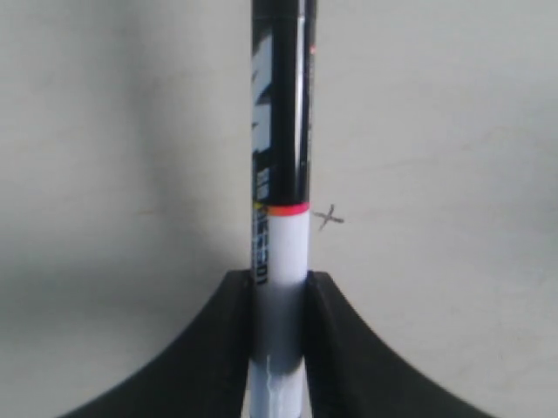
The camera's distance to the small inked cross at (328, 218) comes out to 5 inches.
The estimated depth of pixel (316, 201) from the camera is 5 inches.
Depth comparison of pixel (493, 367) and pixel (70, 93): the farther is pixel (493, 367).
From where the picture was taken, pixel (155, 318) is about 5 inches away.
